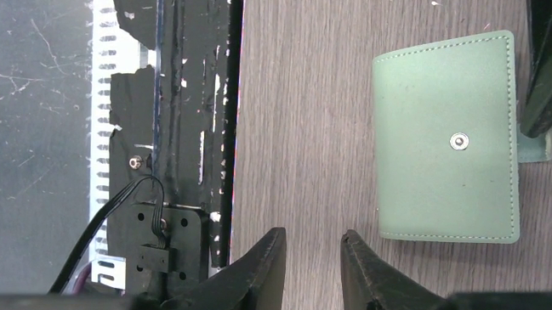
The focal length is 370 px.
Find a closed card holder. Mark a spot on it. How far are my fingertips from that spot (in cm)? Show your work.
Where the fingertips would meet: at (310, 237), depth ≈ 14.9 cm
Closed card holder: at (447, 155), depth ≈ 19.0 cm
Forward = object depth - fingertip depth = 19.0 - 14.9 = 4.1 cm
Right of the fingertips ≈ 7.0 cm
Down from the fingertips ≈ -3.8 cm
Distance = √(forward² + right² + down²) = √(4.1² + 7.0² + (-3.8)²) = 9.0 cm
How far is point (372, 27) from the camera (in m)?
0.227
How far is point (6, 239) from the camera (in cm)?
34.0
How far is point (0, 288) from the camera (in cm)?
34.7
